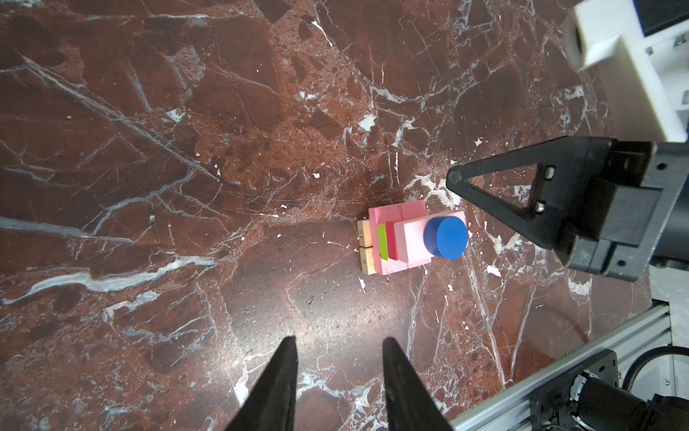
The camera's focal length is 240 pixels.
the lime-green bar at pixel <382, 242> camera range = 0.221 meters
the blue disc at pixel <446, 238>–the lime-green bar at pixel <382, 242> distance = 0.059 meters
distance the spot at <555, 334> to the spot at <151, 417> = 0.499 meters
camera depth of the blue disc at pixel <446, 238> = 0.179 meters
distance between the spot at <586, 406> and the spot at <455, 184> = 0.395 meters
